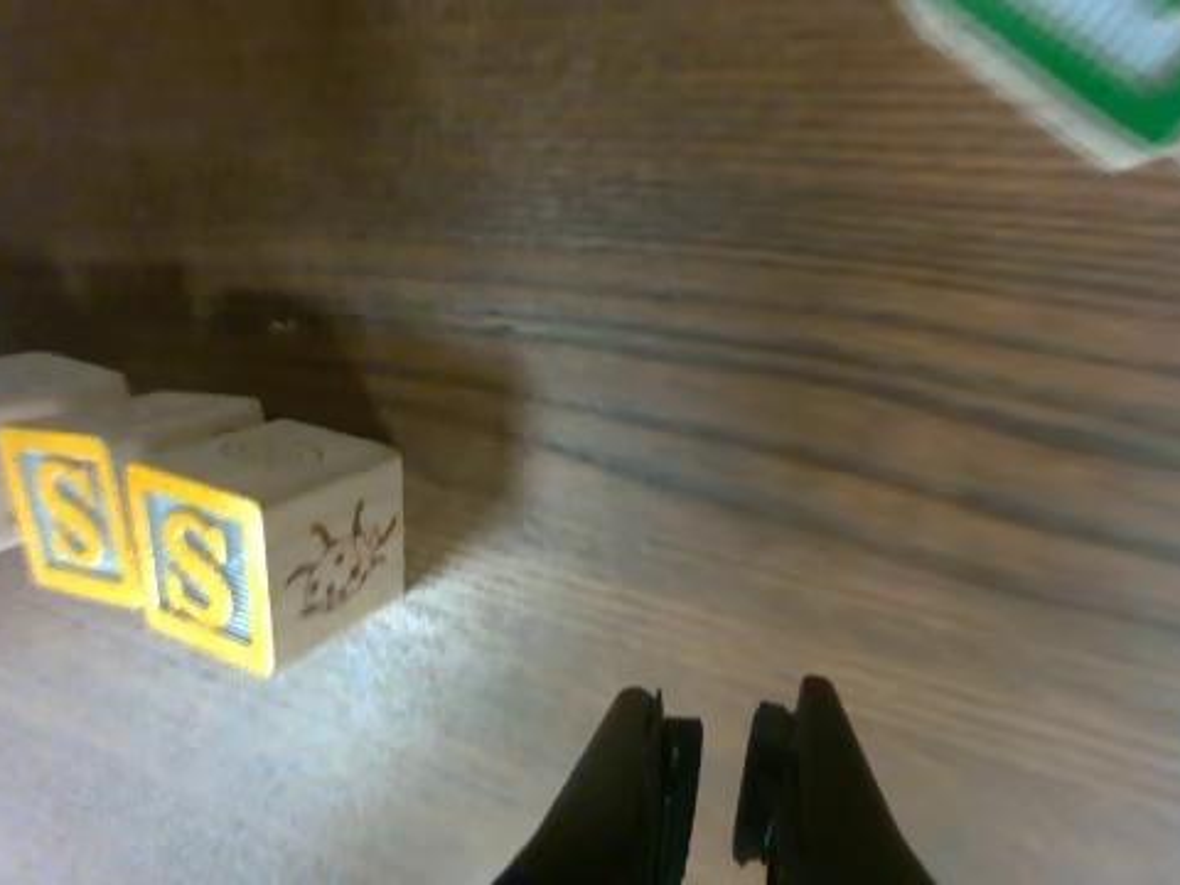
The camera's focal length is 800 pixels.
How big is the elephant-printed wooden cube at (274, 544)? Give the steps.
Physical span ≈ 4.1 cm
Opposite edges: (258, 428), (290, 660)
Span in the image = √((290 - 258)² + (660 - 428)²) = 234 px
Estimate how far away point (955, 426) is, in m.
0.10
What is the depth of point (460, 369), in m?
0.13
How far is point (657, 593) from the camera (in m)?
0.13
